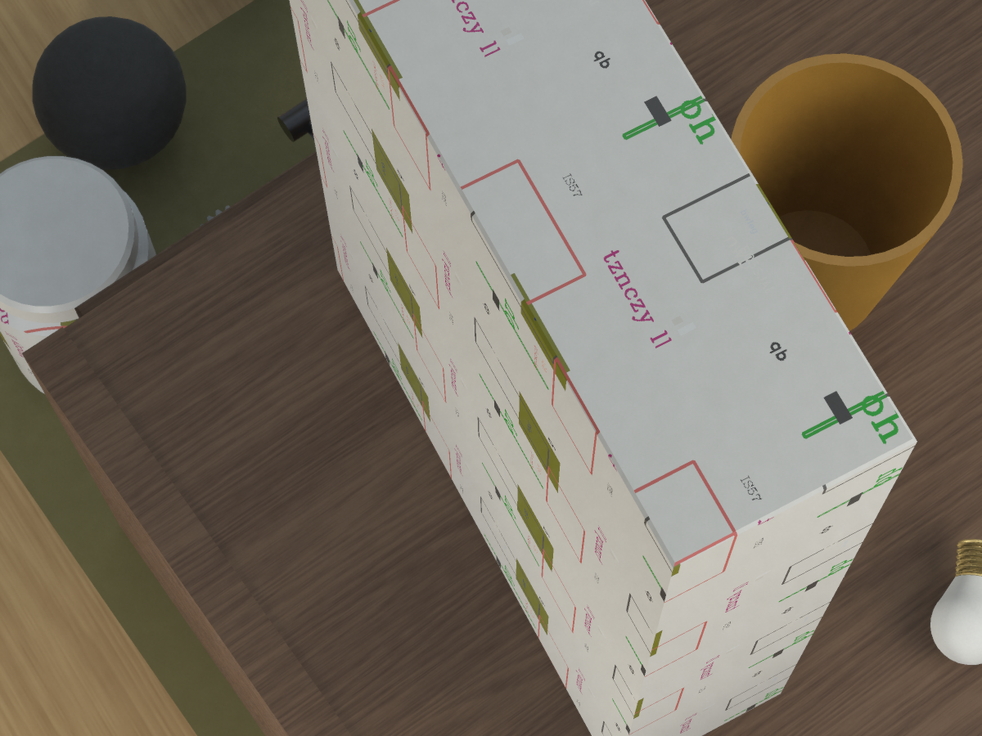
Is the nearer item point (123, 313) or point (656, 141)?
point (656, 141)

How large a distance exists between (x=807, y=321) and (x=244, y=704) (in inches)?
19.91

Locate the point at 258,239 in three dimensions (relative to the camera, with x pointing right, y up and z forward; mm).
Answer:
(-79, 44, 807)

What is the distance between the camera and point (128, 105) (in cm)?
99.7

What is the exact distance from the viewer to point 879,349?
0.793 meters

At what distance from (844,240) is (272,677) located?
239mm

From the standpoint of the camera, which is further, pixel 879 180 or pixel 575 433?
pixel 879 180

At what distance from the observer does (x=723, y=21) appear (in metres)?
0.833

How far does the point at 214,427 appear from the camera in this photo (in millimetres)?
785

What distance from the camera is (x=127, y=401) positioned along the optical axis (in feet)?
2.587

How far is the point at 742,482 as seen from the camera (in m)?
0.501

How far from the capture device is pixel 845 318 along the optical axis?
768mm

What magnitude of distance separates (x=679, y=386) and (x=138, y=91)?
1.768 feet

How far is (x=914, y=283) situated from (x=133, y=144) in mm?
365

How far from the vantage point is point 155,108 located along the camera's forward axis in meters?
1.005

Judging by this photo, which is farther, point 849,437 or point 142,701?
point 142,701

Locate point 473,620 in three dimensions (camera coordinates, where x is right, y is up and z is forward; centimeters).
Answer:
(-0.6, -8.1, 76.3)
